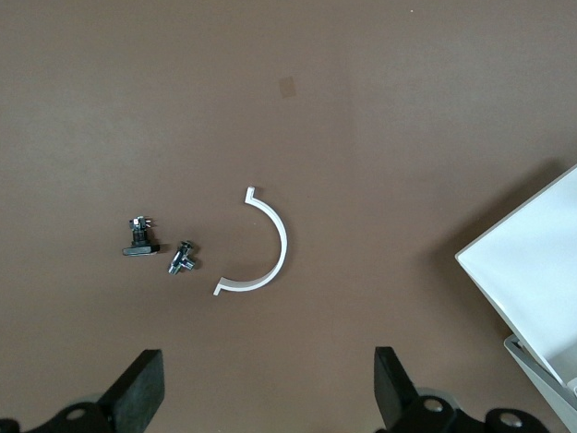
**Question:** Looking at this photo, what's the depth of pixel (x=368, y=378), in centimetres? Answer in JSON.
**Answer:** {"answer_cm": 64.1}

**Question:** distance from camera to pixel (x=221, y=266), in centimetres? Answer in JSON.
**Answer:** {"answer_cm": 61.9}

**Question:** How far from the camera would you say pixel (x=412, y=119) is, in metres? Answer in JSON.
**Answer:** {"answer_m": 0.557}

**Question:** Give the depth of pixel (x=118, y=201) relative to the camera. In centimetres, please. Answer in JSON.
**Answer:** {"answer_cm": 60.9}

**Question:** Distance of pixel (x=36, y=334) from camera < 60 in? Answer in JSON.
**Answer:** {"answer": true}

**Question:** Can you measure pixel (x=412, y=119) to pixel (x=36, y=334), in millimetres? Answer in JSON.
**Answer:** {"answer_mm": 768}

